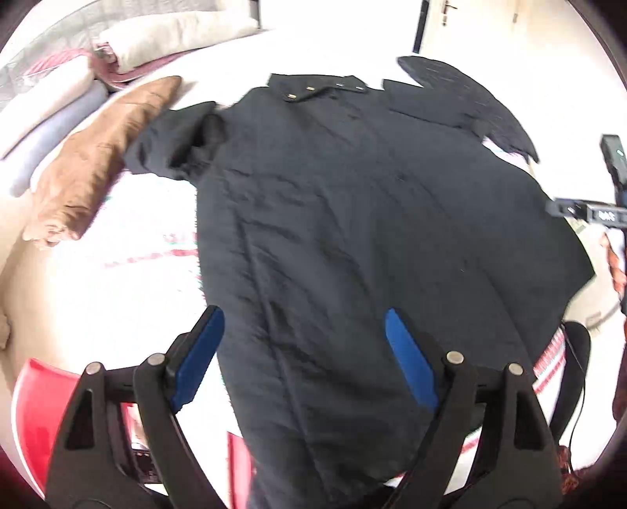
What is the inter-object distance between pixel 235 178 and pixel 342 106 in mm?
270

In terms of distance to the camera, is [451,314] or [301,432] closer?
[301,432]

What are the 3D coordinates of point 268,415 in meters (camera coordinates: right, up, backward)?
(-0.032, -0.143, -0.174)

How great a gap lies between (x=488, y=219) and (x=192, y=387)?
416 millimetres

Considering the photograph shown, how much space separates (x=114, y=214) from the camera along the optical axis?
0.295 metres

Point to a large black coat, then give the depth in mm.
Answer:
[353,235], 276 mm

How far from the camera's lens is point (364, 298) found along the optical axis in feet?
0.775

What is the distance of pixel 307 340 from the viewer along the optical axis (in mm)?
215

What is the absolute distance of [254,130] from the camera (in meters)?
0.380

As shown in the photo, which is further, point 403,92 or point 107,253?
point 403,92

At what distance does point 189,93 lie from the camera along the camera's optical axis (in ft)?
1.732

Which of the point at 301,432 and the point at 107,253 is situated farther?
the point at 107,253

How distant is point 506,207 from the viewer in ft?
1.012

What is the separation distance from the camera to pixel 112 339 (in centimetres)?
20.6

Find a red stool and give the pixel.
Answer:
(35, 411)

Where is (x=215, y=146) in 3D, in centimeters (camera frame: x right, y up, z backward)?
(-14.2, 16.7, -34.1)

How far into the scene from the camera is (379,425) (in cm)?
17.1

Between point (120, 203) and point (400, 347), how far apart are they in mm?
423

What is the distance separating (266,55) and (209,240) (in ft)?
3.171
